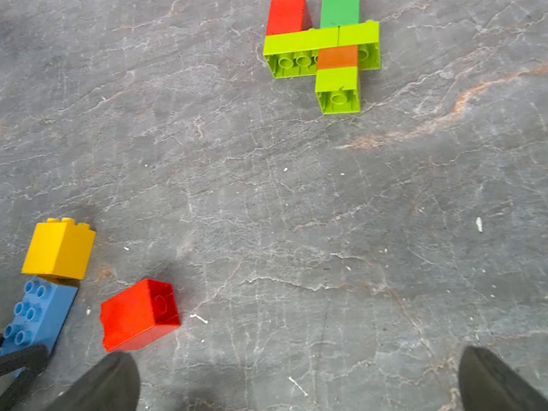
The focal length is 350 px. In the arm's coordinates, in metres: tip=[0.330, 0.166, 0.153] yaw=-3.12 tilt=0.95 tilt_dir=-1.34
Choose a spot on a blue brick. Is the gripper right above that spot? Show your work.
Blue brick: at (41, 309)
Going straight down, the gripper lands at: (362, 358)
Gap right in the image ≈ -0.243 m
Gap up in the image ≈ 0.030 m
Image right, in the arm's axes = (cos(yaw), sin(yaw)) = (cos(-3.12), sin(-3.12)) = (-1.000, -0.022)
Image up, in the arm's axes = (-sin(yaw), cos(yaw)) = (0.022, -1.000)
Move = gap right * image right + gap up * image up = -0.243 * (-1.000, -0.022) + 0.030 * (0.022, -1.000) = (0.244, -0.025) m
Goal = tip + move = (0.330, 0.166) + (0.244, -0.025) = (0.574, 0.141) m
Distance to move = sqrt(0.244^2 + (-0.025)^2) = 0.245 m
Lined up (within 0.02 m)? 0.245 >= 0.02, so no
